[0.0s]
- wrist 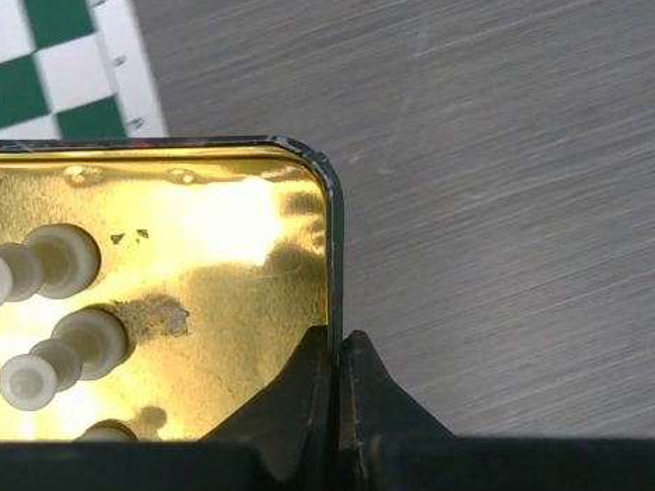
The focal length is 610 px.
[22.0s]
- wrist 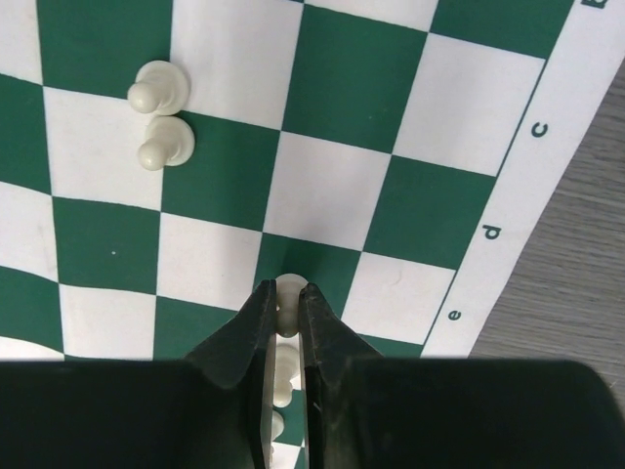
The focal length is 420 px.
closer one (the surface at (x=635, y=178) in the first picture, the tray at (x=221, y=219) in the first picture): the tray at (x=221, y=219) in the first picture
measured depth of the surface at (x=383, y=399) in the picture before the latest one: 94 mm
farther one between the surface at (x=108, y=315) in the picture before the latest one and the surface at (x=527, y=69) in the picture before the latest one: the surface at (x=527, y=69) in the picture before the latest one
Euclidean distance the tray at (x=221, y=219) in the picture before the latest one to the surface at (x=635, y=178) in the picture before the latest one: 263 mm
